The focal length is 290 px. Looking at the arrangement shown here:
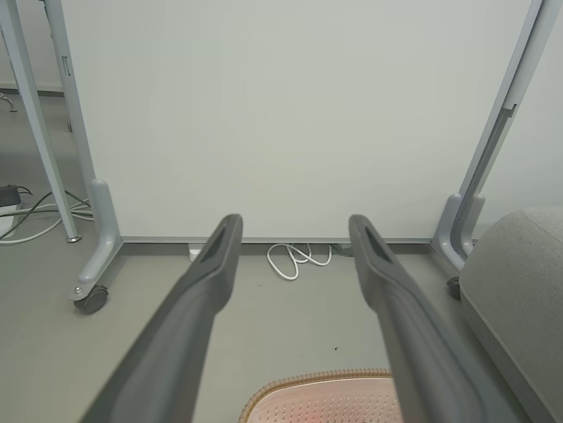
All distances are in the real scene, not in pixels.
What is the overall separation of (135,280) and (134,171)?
28.2cm

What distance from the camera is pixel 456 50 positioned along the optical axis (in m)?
0.60

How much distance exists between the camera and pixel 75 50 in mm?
567

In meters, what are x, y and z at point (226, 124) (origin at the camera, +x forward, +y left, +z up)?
(0.659, 0.124, 0.198)

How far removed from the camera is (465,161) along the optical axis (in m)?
0.74

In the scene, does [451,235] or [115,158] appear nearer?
[115,158]

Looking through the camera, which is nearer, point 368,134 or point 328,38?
point 328,38

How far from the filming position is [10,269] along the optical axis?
2.531 ft

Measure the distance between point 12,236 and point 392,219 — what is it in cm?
113.3

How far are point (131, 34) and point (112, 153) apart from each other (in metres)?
0.26

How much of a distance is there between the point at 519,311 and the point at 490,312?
0.238ft

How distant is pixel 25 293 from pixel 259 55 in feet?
2.55

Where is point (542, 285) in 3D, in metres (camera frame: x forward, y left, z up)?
(0.436, -0.435, -0.125)

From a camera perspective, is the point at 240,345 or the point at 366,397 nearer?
the point at 366,397

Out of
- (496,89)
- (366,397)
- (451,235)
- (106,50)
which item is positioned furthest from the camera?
(451,235)

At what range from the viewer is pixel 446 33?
22.71 inches

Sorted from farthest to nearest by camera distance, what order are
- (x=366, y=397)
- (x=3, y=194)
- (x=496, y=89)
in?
1. (x=3, y=194)
2. (x=496, y=89)
3. (x=366, y=397)

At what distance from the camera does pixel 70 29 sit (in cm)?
54.8

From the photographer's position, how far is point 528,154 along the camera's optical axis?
0.74 m

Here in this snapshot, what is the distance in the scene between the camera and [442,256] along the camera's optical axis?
2.756ft

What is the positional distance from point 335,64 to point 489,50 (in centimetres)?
36.7

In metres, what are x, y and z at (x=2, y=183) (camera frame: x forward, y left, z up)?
(1.165, 1.097, 0.112)

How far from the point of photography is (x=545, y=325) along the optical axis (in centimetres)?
42.3
